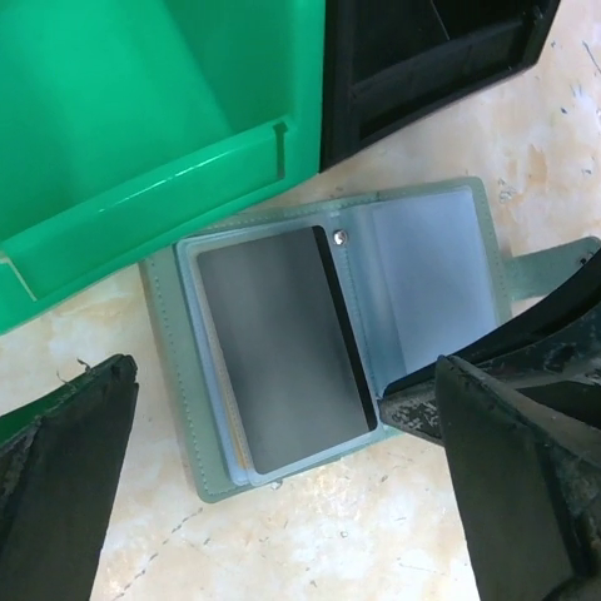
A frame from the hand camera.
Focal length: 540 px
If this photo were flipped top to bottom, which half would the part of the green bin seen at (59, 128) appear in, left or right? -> left
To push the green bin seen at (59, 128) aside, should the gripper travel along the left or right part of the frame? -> left
